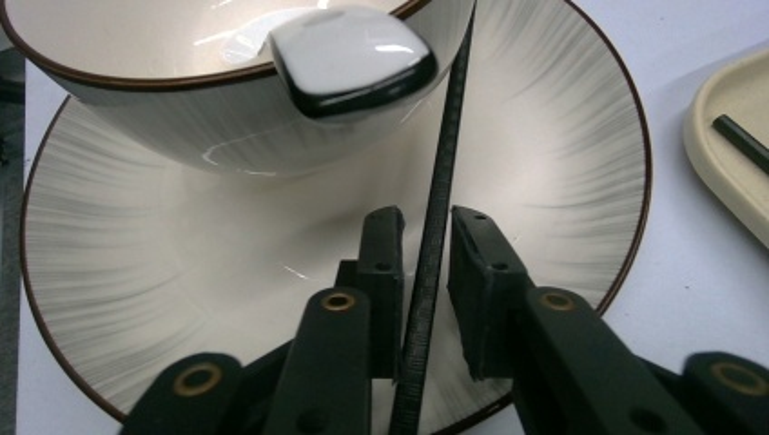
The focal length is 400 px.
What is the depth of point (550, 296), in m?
0.068
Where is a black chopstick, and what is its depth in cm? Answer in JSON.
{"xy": [436, 225], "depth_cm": 8.4}
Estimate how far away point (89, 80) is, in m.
0.073
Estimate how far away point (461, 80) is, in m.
0.100
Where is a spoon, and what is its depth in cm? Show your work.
Pixel: (350, 58)
Endpoints: (281, 75), (421, 40)
Size in the image = √((421 − 281)² + (75 − 40)²) = 144 px
Actual size ≈ 1.8 cm
Depth = focal length × actual size ÷ size in the image = 400 × 1.8 ÷ 144 = 5.0 cm
